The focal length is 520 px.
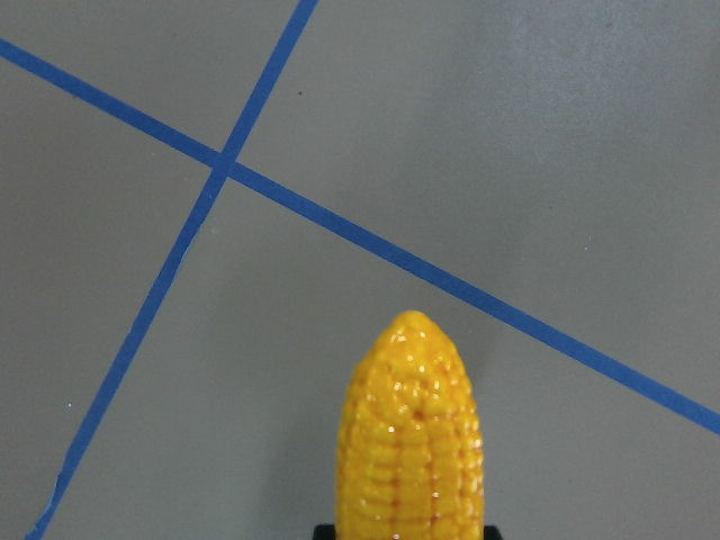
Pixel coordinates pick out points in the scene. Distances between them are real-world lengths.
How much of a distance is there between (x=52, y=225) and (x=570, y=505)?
1.139 ft

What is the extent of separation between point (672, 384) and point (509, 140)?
6.40 inches

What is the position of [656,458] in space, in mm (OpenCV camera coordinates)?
(165, 106, 287)

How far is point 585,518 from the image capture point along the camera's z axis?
0.956 feet

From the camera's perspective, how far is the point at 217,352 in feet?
1.014

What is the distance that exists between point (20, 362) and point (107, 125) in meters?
0.156

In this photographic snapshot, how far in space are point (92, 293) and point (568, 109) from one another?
0.978 feet

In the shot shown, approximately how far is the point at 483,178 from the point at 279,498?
0.221 meters

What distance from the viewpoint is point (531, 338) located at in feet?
0.959

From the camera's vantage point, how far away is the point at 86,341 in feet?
1.038

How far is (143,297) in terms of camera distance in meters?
0.312

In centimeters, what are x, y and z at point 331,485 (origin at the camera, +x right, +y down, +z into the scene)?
(-1.7, 12.7, 30.4)

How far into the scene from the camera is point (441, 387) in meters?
0.179

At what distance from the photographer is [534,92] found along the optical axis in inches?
11.38

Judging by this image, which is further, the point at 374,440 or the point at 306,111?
the point at 306,111

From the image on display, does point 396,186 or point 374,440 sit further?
point 396,186

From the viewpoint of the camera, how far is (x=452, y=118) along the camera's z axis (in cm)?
29.3

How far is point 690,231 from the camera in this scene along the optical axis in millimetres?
283

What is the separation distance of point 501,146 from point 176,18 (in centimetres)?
20.5

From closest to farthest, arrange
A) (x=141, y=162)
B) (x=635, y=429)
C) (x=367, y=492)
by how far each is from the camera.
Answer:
1. (x=367, y=492)
2. (x=635, y=429)
3. (x=141, y=162)

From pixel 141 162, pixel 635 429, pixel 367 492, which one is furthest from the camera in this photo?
pixel 141 162

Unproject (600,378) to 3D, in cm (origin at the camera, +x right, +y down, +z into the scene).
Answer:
(13.4, 6.2, 28.9)

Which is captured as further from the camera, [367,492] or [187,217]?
[187,217]
